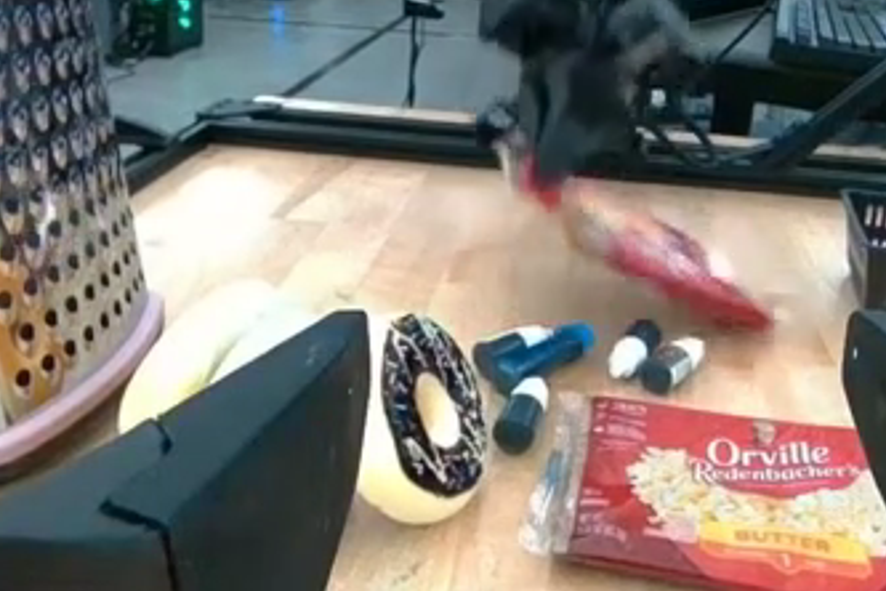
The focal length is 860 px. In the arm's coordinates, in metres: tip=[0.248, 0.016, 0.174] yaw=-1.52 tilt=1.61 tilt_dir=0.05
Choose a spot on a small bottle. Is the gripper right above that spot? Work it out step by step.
Small bottle: pixel (674, 358)
Going straight down, the gripper lands: below the picture
Gap right in the picture: about 0.073 m
Gap up in the picture: about 0.296 m
Picture right, in the arm's axes = (cos(yaw), sin(yaw)) = (cos(-1.52), sin(-1.52)) = (0.051, -0.999)
Picture up, in the arm's axes = (-sin(yaw), cos(yaw)) = (0.999, 0.051)
Move = gap right * picture right + gap up * picture up = 0.073 * (0.051, -0.999) + 0.296 * (0.999, 0.051) = (0.299, -0.058) m
Goal = tip + move = (0.248, 0.016) + (0.299, -0.058) = (0.547, -0.042) m
Length of the move = sqrt(0.299^2 + (-0.058)^2) = 0.305 m
Lined up (within 0.02 m)? 0.305 >= 0.02, so no
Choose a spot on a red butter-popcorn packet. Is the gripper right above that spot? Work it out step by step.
Red butter-popcorn packet: pixel (722, 501)
Going straight down, the gripper lands: below the picture
Gap right in the picture: about 0.077 m
Gap up in the picture: about 0.192 m
Picture right, in the arm's axes = (cos(yaw), sin(yaw)) = (cos(-1.52), sin(-1.52)) = (0.051, -0.999)
Picture up, in the arm's axes = (-sin(yaw), cos(yaw)) = (0.999, 0.051)
Move = gap right * picture right + gap up * picture up = 0.077 * (0.051, -0.999) + 0.192 * (0.999, 0.051) = (0.196, -0.067) m
Goal = tip + move = (0.248, 0.016) + (0.196, -0.067) = (0.444, -0.051) m
Length of the move = sqrt(0.196^2 + (-0.067)^2) = 0.207 m
Lined up (within 0.02 m)? 0.207 >= 0.02, so no
